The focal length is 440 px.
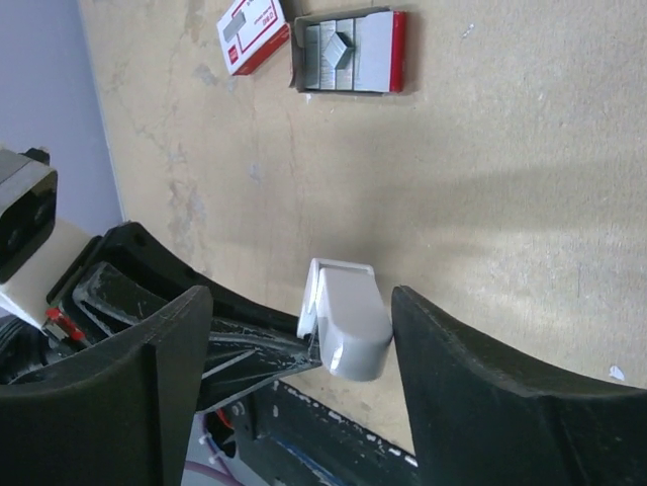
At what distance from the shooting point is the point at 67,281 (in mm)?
197

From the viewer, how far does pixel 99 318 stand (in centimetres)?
19.4

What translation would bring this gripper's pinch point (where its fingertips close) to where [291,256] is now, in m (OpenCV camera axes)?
(-0.016, -0.008, 0.173)

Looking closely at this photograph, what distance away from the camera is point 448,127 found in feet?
0.677

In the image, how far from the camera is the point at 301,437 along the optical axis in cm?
36.8

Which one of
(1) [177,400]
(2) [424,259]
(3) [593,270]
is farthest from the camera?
(2) [424,259]

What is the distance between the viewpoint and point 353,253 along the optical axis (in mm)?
273

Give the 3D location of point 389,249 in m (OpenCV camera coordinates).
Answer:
(0.037, 0.004, 0.251)

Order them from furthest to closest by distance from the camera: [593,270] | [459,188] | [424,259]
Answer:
[424,259]
[459,188]
[593,270]

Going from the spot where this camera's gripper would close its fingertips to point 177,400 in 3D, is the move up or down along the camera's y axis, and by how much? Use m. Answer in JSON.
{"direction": "down", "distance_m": 0.022}

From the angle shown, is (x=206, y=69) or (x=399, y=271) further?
(x=206, y=69)

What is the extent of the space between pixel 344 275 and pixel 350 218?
0.088m

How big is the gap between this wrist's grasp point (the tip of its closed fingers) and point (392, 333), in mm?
35

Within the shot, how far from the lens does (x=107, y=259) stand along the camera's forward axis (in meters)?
0.211

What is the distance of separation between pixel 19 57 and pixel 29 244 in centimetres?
53.4

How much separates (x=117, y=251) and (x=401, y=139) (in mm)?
153

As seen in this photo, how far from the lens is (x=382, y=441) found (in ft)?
0.962

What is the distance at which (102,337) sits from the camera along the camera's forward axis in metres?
0.197

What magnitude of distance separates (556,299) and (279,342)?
0.422 feet

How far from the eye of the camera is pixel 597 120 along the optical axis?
16.2cm

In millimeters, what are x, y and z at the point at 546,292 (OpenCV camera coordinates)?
(95, 21, 191)

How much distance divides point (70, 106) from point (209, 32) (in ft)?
1.296

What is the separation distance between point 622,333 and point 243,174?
0.264 meters

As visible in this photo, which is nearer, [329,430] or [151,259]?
[151,259]

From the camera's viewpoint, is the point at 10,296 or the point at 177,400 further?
the point at 10,296

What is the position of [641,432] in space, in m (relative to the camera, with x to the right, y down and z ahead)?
(0.032, 0.019, 0.045)

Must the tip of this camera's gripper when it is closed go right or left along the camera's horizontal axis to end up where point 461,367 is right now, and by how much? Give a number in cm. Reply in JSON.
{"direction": "right", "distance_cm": 3.4}
